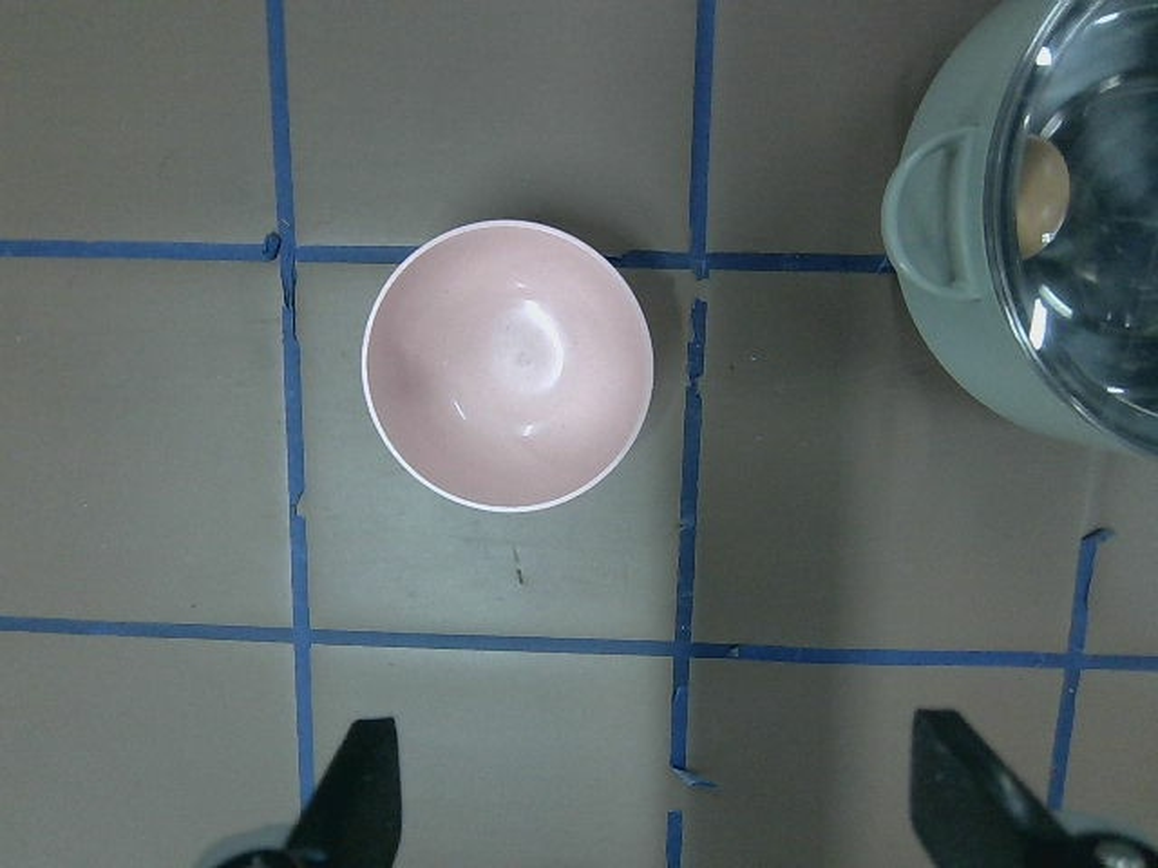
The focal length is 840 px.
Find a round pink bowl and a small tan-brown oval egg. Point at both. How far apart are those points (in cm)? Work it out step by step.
Round pink bowl: pixel (509, 342), depth: about 48.5 cm
Small tan-brown oval egg: pixel (1043, 190), depth: about 39.4 cm
Offset in the image plane: about 26.6 cm
Depth offset = 48.5 - 39.4 = 9.1 cm
Distance = sqrt(offset in the image plane^2 + depth offset^2) = sqrt(26.6^2 + 9.1^2) = 28.1 cm
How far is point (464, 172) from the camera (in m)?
0.474
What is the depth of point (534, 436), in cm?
49.2
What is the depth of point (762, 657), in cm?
52.0
